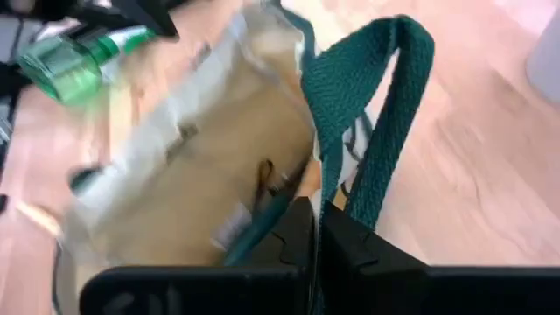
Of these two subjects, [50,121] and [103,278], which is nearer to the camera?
[103,278]

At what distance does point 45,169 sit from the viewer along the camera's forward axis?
38.5cm

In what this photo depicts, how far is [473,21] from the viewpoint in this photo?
11.39 inches

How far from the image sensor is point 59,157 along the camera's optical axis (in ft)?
1.273

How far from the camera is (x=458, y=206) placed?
221 mm

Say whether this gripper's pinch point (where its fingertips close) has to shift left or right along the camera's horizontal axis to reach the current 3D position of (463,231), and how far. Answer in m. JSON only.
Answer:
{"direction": "right", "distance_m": 0.126}

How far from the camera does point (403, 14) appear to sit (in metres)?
0.318

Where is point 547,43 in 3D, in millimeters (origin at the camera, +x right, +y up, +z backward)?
(210, 93, -224)

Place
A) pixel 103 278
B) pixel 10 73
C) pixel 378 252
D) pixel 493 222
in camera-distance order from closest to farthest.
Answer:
pixel 103 278 → pixel 378 252 → pixel 493 222 → pixel 10 73

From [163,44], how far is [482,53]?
1.361 feet

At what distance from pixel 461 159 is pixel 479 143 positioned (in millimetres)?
21

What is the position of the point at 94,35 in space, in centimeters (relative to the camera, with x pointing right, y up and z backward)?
(-28.8, 19.3, -43.4)

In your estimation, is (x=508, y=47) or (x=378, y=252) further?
(x=508, y=47)

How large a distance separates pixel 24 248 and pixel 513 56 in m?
0.562

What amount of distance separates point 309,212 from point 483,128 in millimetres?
227

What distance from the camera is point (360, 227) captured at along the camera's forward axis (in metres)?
0.077

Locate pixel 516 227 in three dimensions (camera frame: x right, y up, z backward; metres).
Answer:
(0.171, -0.049, -0.204)

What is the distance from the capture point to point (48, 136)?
41.7cm

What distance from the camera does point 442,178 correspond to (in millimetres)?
234

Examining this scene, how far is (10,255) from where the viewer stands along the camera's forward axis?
0.336m

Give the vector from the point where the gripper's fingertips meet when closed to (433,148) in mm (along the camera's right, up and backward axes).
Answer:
(122, 29, -137)

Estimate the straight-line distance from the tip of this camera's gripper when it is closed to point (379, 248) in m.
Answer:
0.046

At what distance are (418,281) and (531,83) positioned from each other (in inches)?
11.80

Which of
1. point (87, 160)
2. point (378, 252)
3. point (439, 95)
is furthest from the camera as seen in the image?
point (87, 160)

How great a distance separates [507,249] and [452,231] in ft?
0.114

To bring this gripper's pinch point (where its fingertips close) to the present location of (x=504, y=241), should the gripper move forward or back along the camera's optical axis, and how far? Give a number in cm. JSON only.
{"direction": "forward", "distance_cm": 9.3}

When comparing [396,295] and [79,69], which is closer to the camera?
[396,295]
